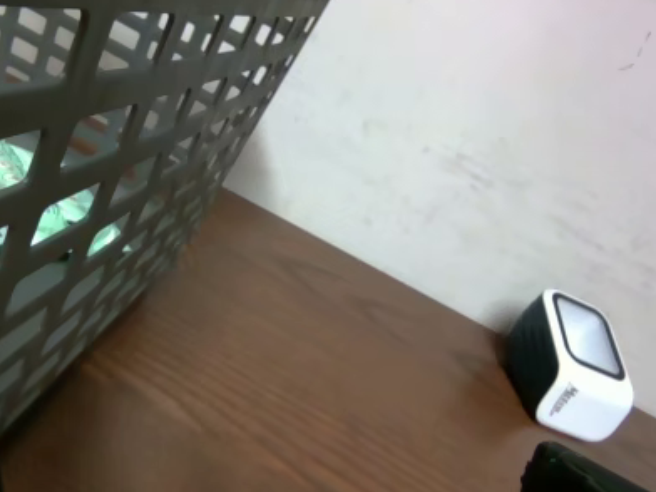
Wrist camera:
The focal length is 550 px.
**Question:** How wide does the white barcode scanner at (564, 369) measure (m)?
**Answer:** About 0.103 metres.

